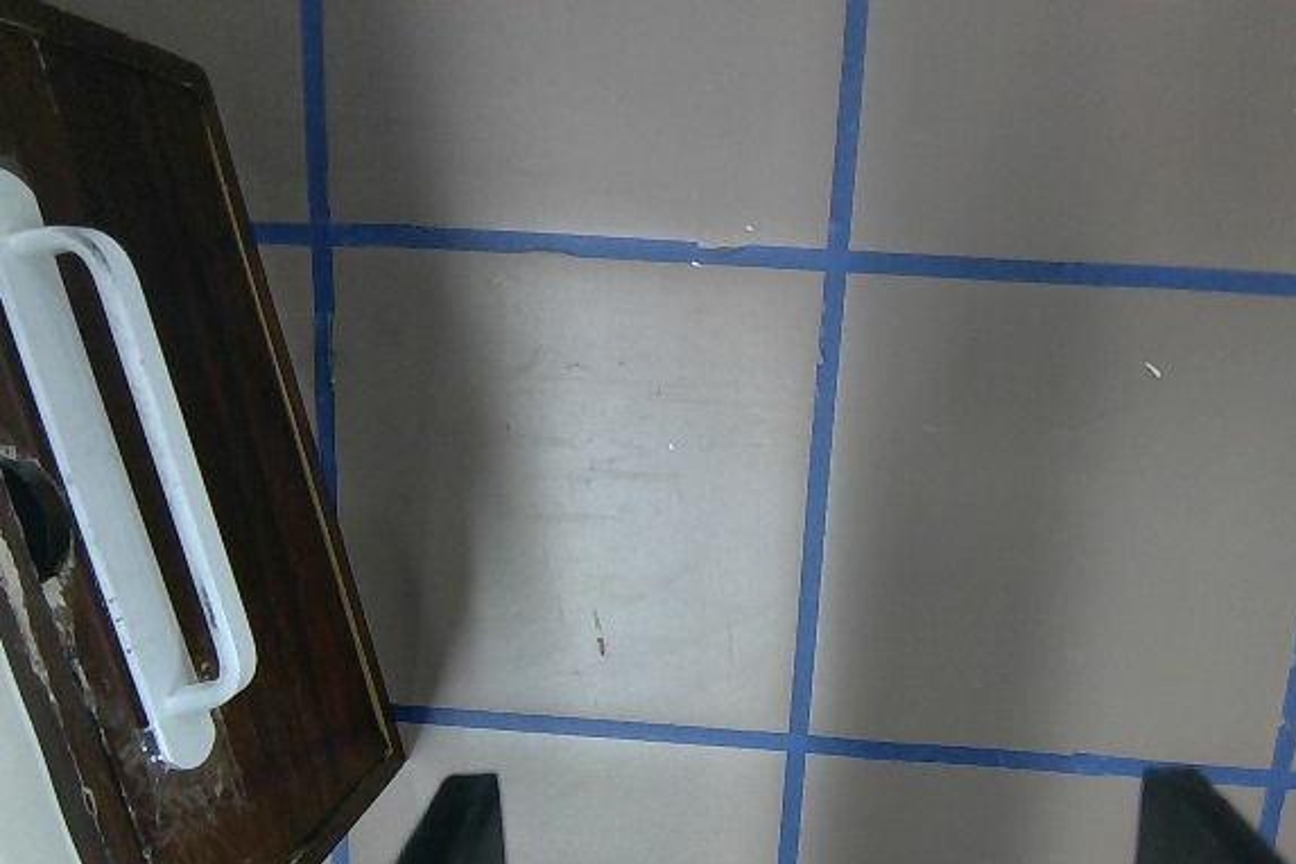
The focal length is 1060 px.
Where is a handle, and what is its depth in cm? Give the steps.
Position in the image: (177, 702)
Edges: (48, 228), (212, 709)
Apparent span = √((212 - 48)² + (709 - 228)²) = 508 px
Physical span ≈ 16.2 cm
Depth = focal length × physical span / apparent span = 1060 × 16.2 / 508 = 33.8 cm
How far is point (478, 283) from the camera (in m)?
0.48
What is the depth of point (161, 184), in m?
0.42
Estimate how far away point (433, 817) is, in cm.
12.9
